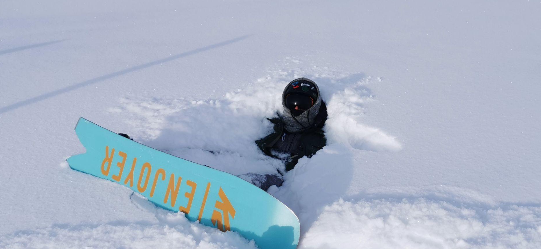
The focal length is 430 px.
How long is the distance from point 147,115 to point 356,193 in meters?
1.90

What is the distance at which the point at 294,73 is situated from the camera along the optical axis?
433 centimetres

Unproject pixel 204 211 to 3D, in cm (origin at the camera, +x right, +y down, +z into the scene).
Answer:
(-41, 55, 269)

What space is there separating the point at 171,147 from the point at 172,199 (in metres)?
0.72

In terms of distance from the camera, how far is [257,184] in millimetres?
3226

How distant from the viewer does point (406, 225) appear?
2373mm

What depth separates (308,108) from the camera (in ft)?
11.9

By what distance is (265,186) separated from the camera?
10.7ft

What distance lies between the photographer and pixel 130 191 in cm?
286

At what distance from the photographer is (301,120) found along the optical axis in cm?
366

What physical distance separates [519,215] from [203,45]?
12.6 feet

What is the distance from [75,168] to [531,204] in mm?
2901

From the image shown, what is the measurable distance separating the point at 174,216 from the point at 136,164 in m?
0.47

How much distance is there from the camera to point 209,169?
2756 millimetres

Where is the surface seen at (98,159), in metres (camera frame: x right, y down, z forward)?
(-1.15, 0.24, 2.95)

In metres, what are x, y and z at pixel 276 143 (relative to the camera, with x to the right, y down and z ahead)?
(0.06, 0.16, 3.74)

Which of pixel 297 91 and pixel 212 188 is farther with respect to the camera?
pixel 297 91

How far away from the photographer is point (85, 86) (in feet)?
13.7

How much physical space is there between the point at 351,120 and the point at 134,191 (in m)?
1.77
